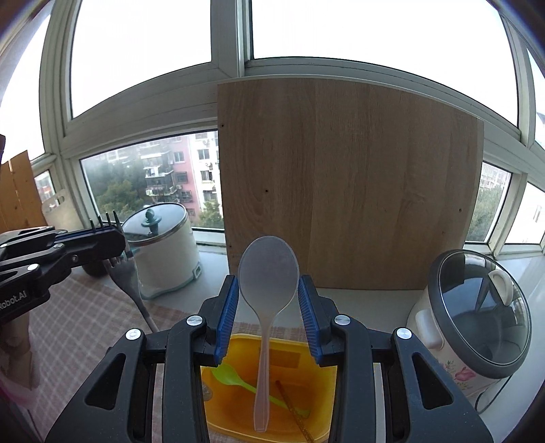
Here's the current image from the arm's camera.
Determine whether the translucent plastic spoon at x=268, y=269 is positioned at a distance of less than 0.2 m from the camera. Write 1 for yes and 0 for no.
1
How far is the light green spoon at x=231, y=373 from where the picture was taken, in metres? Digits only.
0.196
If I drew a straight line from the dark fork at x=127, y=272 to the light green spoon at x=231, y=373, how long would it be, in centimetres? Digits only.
16.5
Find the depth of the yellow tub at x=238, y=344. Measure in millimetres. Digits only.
208
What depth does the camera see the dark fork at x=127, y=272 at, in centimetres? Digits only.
12.2
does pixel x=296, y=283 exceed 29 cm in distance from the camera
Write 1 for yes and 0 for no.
0
